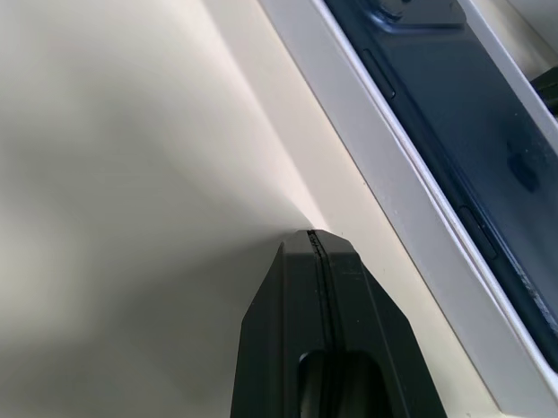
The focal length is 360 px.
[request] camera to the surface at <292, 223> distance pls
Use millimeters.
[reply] About 102 millimeters.
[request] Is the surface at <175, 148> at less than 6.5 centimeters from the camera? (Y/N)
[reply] N.
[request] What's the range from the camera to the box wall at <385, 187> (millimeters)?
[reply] About 111 millimeters.
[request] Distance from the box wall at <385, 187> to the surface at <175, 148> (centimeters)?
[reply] About 6.4 centimeters.
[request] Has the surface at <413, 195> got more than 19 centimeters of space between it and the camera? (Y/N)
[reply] N.
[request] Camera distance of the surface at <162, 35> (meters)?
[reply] About 0.110 meters.
